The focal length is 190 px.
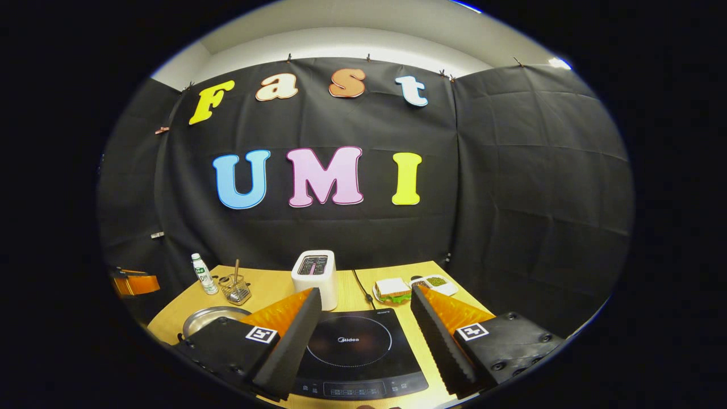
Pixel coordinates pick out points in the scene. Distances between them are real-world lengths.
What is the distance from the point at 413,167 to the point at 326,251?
2.144 ft

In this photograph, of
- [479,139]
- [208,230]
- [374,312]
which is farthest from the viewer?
[479,139]

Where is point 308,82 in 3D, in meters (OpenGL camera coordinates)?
(-0.304, 0.782, -0.727)

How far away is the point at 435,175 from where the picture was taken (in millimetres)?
968

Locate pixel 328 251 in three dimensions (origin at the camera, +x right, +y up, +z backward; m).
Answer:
(-0.137, -0.181, -0.669)

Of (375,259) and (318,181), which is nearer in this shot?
(318,181)

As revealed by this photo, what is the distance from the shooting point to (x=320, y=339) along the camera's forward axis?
0.324m

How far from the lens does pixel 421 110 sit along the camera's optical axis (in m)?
0.885

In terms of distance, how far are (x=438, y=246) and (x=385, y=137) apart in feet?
2.625

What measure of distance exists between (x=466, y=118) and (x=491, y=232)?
0.790 m

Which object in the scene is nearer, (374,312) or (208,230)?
(374,312)

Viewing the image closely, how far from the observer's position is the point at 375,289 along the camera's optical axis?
622mm

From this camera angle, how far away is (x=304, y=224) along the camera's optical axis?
874 millimetres

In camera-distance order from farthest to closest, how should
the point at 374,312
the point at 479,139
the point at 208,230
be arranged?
the point at 479,139, the point at 208,230, the point at 374,312

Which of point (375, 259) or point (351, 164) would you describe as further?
point (375, 259)

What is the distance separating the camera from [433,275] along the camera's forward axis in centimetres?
66.5

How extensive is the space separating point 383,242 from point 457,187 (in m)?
0.594

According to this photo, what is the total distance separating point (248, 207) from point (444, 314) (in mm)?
947

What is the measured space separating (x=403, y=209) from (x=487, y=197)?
0.489 metres

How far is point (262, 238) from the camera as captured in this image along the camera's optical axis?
833 mm

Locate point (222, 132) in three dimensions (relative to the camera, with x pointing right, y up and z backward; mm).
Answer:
(-749, 462, -662)

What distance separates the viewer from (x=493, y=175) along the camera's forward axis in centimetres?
78.6

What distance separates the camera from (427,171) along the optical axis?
0.954m
